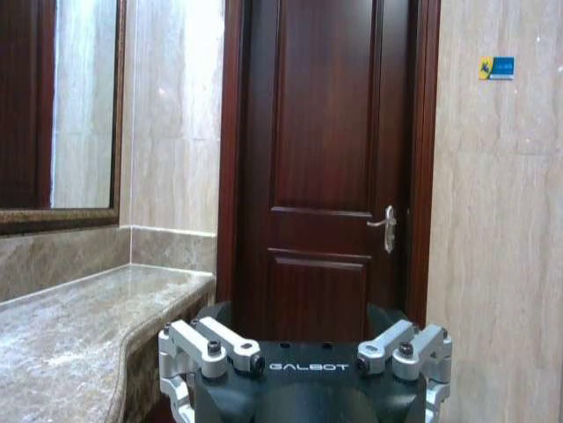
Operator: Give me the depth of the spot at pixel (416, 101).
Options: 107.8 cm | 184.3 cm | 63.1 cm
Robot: 107.8 cm
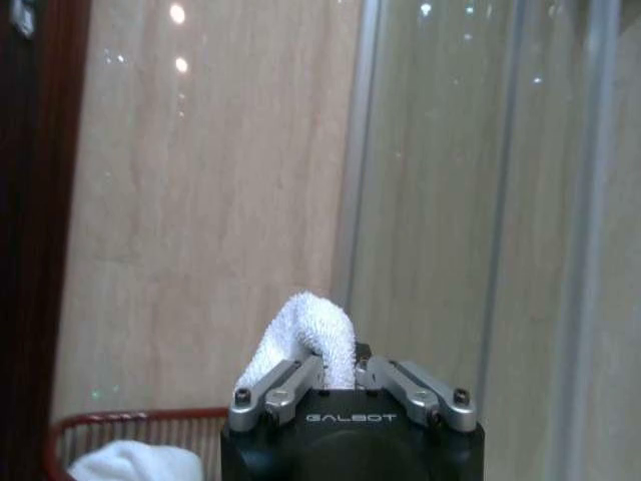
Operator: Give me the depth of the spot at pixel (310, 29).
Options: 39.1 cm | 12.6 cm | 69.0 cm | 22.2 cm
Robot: 69.0 cm
